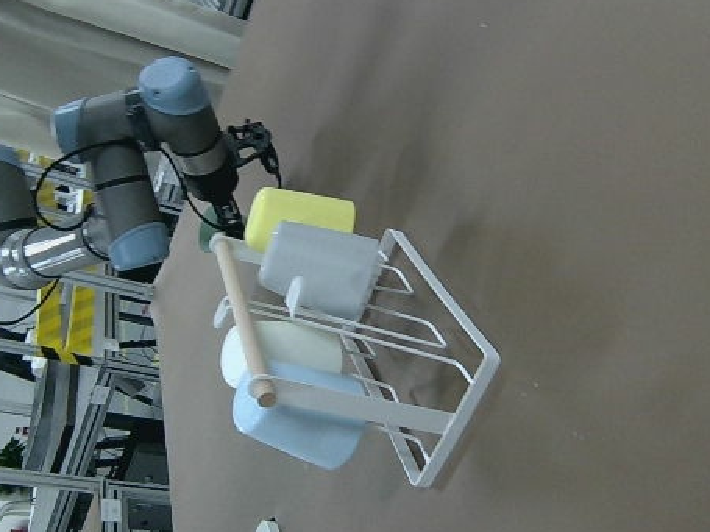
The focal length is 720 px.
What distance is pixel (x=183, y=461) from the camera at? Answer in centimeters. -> 123.9 centimeters
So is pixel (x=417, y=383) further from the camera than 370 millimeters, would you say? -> Yes
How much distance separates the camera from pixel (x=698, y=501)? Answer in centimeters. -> 37.2 centimeters
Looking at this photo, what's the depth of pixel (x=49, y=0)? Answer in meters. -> 1.919 meters
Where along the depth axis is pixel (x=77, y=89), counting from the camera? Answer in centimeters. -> 210.3 centimeters
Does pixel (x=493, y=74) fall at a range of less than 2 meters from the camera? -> Yes
